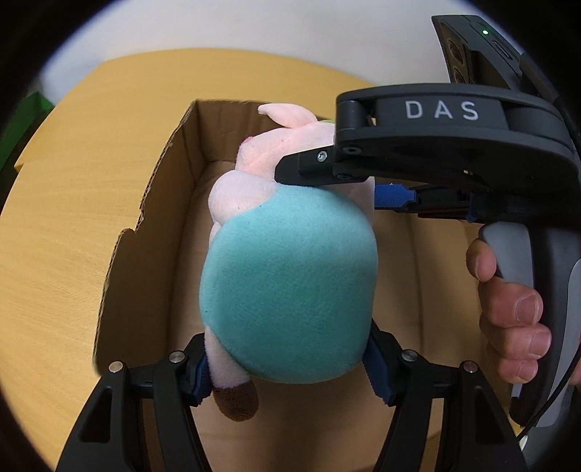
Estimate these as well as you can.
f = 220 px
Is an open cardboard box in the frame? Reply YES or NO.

YES

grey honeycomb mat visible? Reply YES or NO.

NO

